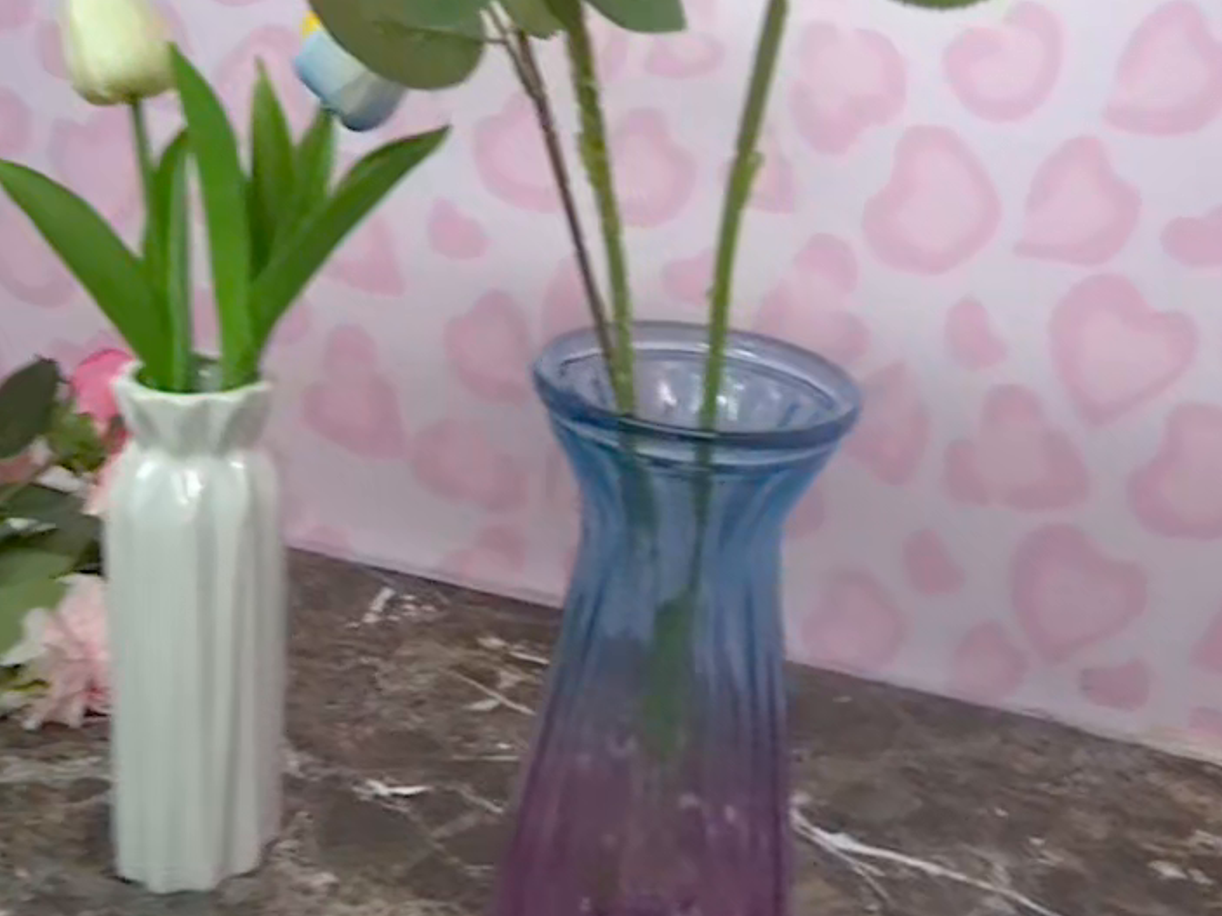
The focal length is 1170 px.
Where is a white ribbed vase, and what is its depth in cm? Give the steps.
Position in the image: (199, 503)
Edge pixels: (189, 395), (205, 888)
Span in pixels = sqrt((205 - 189)**2 + (888 - 395)**2) = 493 px
Physical span ~ 17.8 cm
Depth = focal length * physical span / span in pixels = 1170 * 17.8 / 493 = 42.2 cm
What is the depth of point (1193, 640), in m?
0.64
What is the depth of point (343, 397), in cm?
71.9
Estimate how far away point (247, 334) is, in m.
0.40
